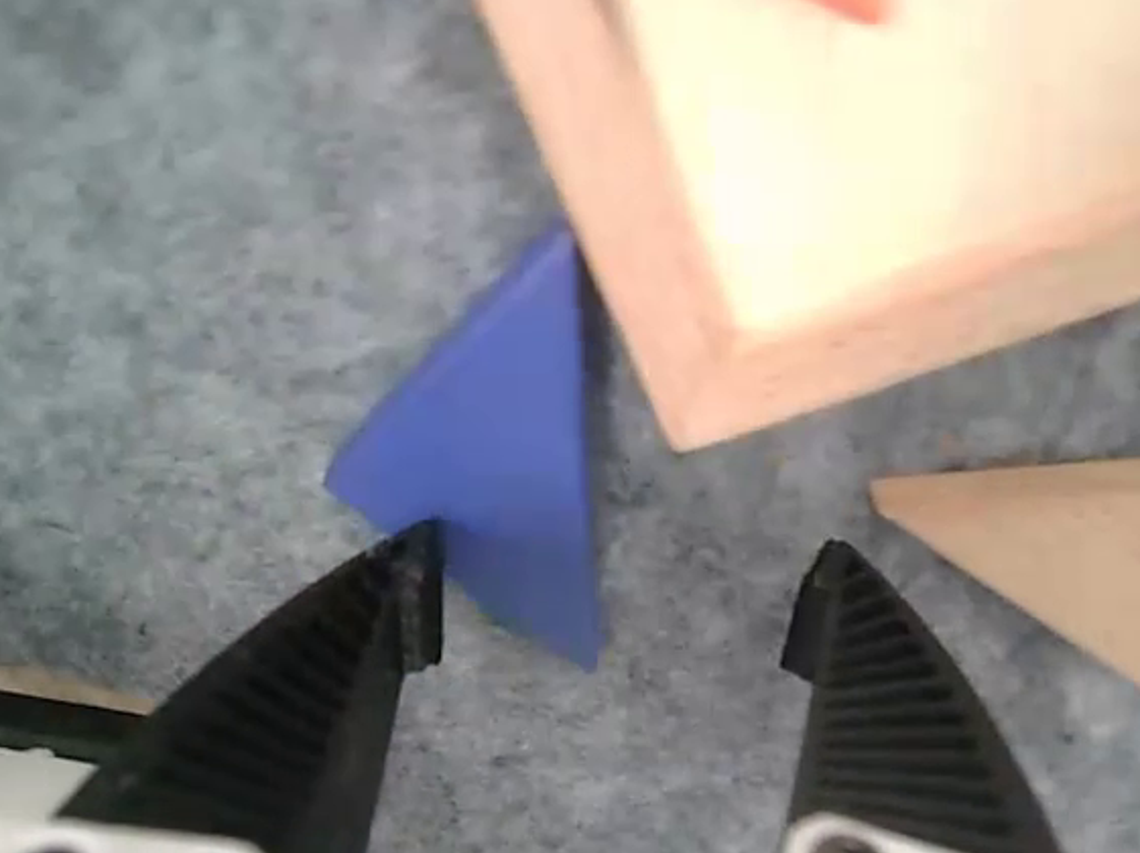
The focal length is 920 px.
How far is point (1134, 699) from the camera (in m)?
0.138
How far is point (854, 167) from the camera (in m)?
0.100
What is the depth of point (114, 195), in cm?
10.7
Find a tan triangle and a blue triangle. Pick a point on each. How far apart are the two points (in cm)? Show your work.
Tan triangle: pixel (1053, 537), depth ≈ 12.2 cm
Blue triangle: pixel (474, 445), depth ≈ 11.5 cm
Difference across the image ≈ 7.7 cm
Depth difference = 12.2 - 11.5 = 0.7 cm
Total distance = √(difference across the image² + depth difference²) = √(7.7² + 0.7²) = 7.7 cm
